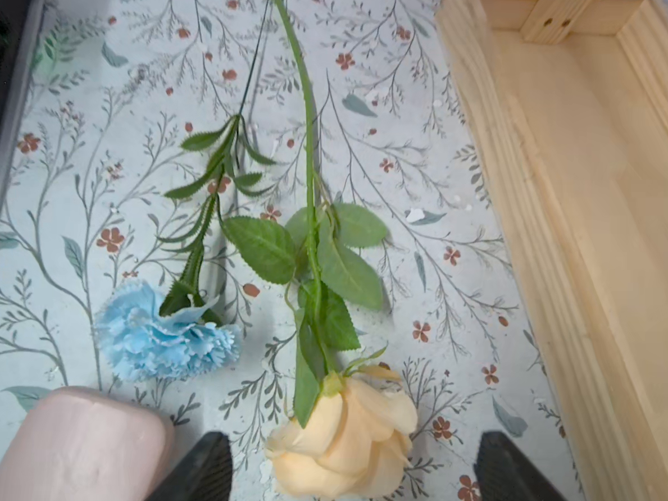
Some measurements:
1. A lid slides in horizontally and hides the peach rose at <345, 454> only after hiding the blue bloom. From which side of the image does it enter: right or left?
left
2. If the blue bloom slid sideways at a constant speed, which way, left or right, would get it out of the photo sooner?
left
